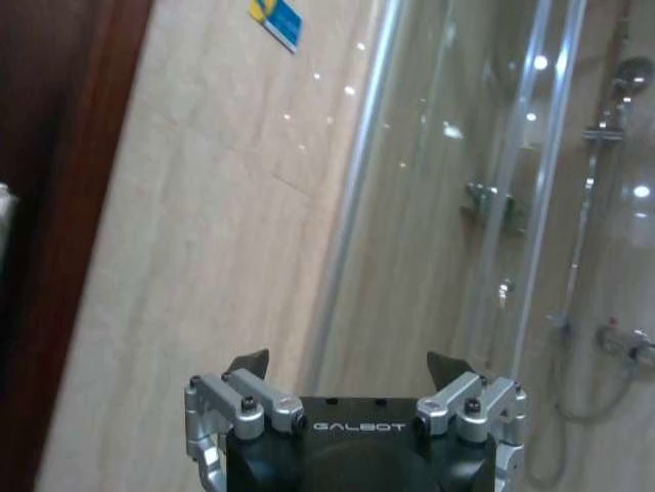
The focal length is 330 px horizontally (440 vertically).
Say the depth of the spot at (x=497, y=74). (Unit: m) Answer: 0.660
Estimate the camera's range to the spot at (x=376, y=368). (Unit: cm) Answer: 70.6
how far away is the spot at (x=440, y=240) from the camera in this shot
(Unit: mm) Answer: 665
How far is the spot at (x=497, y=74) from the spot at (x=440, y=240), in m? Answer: 0.270
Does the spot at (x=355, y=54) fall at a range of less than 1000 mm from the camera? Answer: Yes
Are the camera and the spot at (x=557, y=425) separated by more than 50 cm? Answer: Yes
